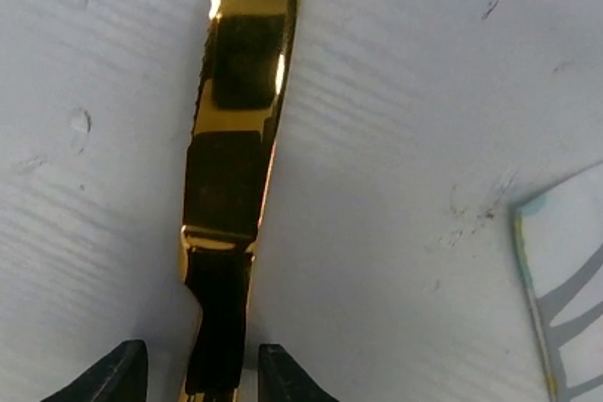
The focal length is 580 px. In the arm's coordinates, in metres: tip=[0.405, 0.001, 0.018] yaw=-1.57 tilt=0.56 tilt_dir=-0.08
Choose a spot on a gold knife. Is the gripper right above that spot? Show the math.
Gold knife: pixel (254, 5)
Where the gripper would land: (201, 353)
Offset right in the image ≈ 0.011 m
Offset up in the image ≈ 0.081 m
Image right, in the arm's axes = (cos(yaw), sin(yaw)) = (cos(-1.57), sin(-1.57)) = (0.001, -1.000)
Image up, in the arm's axes = (-sin(yaw), cos(yaw)) = (1.000, 0.001)
Move = offset right × image right + offset up × image up = 0.011 × (0.001, -1.000) + 0.081 × (1.000, 0.001) = (0.081, -0.011) m
New position = tip + move = (0.405, 0.001) + (0.081, -0.011) = (0.486, -0.010) m
Distance to move = √(0.081² + (-0.011)²) = 0.082 m
Lined up (within 0.02 m)? 0.082 ≥ 0.02, so no
